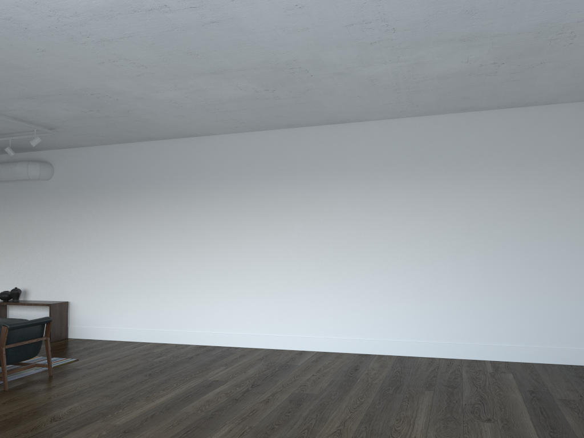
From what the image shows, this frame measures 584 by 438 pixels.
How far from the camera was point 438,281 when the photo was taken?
669cm

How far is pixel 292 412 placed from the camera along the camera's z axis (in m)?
4.54

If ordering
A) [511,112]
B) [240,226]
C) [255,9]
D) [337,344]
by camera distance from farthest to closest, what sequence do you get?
1. [240,226]
2. [337,344]
3. [511,112]
4. [255,9]

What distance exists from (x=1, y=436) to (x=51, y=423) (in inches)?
15.2

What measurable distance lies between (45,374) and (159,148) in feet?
12.3

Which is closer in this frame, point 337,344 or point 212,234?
point 337,344

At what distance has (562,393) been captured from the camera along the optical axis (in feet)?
16.4

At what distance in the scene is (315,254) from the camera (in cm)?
723

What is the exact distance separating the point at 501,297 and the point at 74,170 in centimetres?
698

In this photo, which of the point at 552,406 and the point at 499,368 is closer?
the point at 552,406

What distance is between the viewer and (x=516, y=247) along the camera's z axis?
6408 millimetres

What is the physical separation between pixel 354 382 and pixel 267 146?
3.68m

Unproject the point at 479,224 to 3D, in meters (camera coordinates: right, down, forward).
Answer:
(2.44, 0.07, 6.56)

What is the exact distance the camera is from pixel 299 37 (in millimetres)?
4232

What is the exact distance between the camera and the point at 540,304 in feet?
20.6

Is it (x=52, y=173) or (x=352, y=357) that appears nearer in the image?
(x=352, y=357)

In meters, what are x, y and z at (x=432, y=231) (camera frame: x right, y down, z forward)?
(1.87, 0.16, 6.74)

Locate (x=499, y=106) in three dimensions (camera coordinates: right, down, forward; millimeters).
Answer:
(2649, -1428, 6445)

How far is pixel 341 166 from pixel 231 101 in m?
1.94

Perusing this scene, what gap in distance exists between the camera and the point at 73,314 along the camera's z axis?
850 cm

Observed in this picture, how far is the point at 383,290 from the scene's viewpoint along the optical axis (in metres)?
6.91

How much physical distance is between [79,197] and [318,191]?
13.8ft

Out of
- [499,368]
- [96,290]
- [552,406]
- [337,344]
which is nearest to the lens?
[552,406]
